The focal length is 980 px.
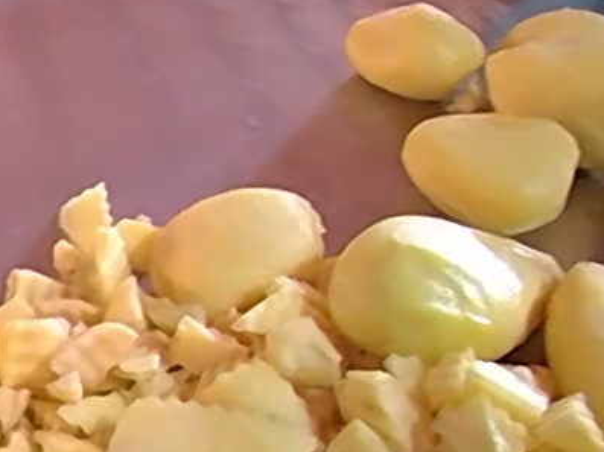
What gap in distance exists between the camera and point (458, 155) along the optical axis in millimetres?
463

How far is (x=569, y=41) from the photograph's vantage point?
502 millimetres

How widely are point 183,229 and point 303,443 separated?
0.117 meters

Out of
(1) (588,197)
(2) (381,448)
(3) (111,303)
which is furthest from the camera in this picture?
(1) (588,197)

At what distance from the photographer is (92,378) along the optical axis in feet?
1.182

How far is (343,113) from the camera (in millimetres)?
566

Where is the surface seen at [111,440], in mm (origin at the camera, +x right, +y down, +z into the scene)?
(-68, 76, 344)

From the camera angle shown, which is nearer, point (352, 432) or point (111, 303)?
point (352, 432)

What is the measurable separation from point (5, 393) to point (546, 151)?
26.8cm

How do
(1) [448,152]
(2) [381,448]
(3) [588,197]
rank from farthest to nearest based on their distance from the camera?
(3) [588,197] → (1) [448,152] → (2) [381,448]

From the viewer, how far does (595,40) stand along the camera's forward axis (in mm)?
491

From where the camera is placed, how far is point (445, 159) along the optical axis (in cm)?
46.1

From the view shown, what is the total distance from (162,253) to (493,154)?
0.537ft

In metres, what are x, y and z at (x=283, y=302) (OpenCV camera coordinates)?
(-0.007, 0.030, 0.380)

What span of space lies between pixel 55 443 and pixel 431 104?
29.8cm

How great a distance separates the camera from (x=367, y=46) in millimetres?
539

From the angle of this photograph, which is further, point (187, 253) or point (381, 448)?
point (187, 253)

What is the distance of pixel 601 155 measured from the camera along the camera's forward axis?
1.675 ft

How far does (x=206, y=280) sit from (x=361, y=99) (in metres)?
0.201

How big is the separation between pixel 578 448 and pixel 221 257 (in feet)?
0.514

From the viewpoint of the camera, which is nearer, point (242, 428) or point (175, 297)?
point (242, 428)

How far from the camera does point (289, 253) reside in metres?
0.404

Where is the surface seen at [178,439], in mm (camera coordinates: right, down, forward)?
(-43, 75, 341)
